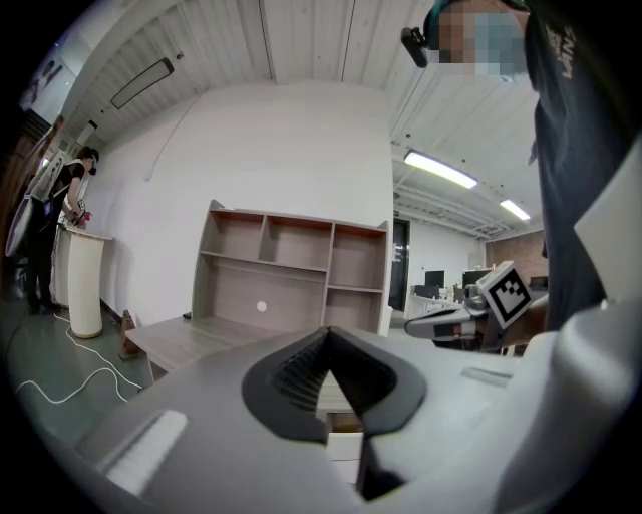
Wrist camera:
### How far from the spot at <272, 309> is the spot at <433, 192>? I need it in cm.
339.8 centimeters

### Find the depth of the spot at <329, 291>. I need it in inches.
28.7 inches

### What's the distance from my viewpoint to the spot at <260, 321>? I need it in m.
0.689 meters

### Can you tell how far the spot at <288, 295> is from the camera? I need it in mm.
712 millimeters

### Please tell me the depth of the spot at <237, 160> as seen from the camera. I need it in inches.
31.3 inches

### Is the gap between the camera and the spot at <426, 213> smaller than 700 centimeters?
yes

